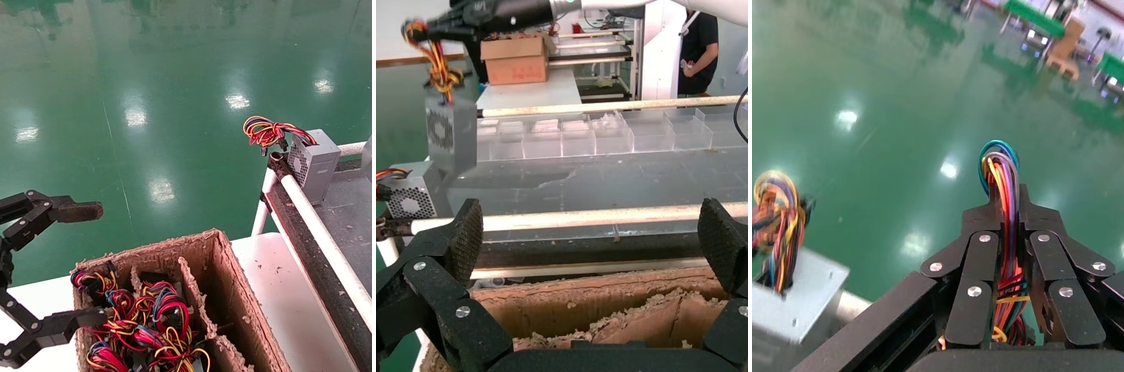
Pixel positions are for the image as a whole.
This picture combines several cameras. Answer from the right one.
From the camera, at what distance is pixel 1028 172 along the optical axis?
249.5cm

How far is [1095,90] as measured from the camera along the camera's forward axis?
14.324 feet

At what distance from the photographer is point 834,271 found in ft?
1.118

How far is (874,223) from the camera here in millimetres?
1728

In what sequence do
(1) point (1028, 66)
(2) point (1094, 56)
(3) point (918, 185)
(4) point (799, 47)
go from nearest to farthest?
(3) point (918, 185) < (4) point (799, 47) < (1) point (1028, 66) < (2) point (1094, 56)

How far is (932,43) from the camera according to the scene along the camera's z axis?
11.725 ft

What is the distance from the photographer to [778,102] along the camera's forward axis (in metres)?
2.167

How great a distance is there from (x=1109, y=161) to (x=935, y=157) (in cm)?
184.9

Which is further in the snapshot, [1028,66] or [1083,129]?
[1028,66]

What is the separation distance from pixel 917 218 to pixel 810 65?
1.489 m

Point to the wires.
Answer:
(1001, 166)

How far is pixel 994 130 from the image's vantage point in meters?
2.763

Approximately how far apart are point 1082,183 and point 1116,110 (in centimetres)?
207.8

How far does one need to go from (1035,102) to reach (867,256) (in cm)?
257.9

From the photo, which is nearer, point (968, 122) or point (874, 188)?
point (874, 188)

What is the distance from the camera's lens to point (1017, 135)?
2.835 meters

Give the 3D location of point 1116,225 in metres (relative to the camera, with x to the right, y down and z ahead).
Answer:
(1.349, 0.296, 2.391)

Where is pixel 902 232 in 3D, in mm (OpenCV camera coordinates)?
(-171, 236, 1737)
